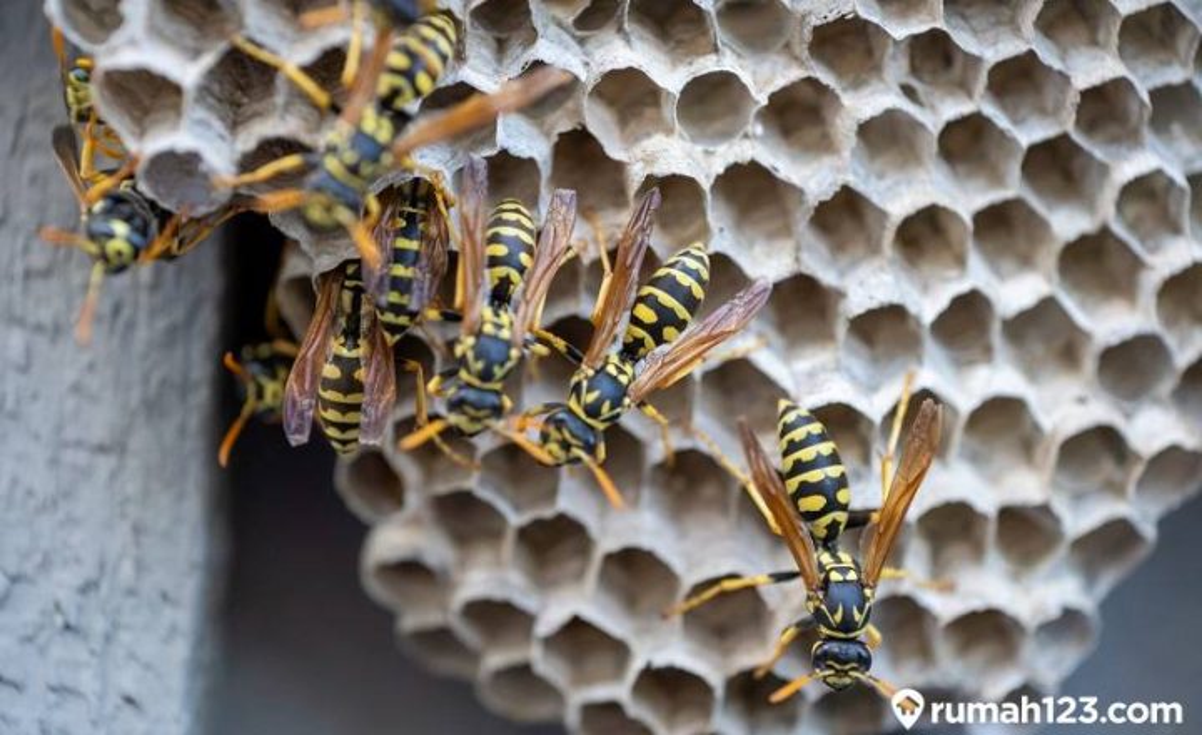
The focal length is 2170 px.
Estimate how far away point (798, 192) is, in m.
0.125
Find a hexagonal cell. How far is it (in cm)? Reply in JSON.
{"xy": [590, 174], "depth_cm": 12.7}
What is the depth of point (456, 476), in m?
0.132
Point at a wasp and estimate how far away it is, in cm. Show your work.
Position in the image: (640, 346)
Edges: (563, 463), (700, 246)
Size in the image = sqrt((700 - 563)^2 + (463 - 246)^2) = 257 px
True size: about 1.5 cm
Depth = focal length * true size / size in the image = 2170 * 1.5 / 257 = 12.7 cm
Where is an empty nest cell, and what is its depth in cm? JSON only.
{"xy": [628, 107], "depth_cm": 12.5}
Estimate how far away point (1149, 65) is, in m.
0.129
